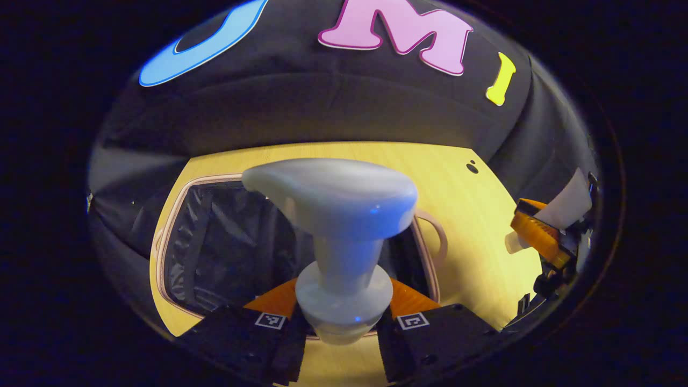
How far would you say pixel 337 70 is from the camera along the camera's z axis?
0.25 meters

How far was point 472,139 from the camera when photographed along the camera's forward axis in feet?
1.68

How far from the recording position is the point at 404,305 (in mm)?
80

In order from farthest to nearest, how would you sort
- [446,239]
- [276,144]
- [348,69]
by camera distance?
[276,144]
[446,239]
[348,69]

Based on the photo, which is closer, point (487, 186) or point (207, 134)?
point (207, 134)

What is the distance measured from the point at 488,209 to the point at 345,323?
0.55 m

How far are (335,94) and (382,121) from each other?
0.15 meters

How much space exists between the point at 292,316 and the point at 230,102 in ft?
1.33

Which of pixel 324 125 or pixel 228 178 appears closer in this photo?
pixel 228 178

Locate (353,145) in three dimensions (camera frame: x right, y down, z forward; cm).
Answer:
(2.7, -16.6, 46.4)

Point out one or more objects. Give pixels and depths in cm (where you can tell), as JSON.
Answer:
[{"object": "open suitcase", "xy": [215, 246]}, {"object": "suitcase handle", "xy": [442, 241], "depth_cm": 31.1}, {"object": "tube", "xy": [564, 202]}, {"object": "white pump bottle", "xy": [344, 241]}]

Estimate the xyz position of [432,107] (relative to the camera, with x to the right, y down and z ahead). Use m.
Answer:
(0.241, -0.279, 0.364)

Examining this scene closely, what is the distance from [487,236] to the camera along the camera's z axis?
325 millimetres

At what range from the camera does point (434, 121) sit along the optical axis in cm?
41.8

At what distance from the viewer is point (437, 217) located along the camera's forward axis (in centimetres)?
35.2

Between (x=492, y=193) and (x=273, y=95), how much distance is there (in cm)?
72.5

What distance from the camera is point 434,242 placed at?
0.31 metres

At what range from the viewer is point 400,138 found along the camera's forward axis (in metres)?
0.48
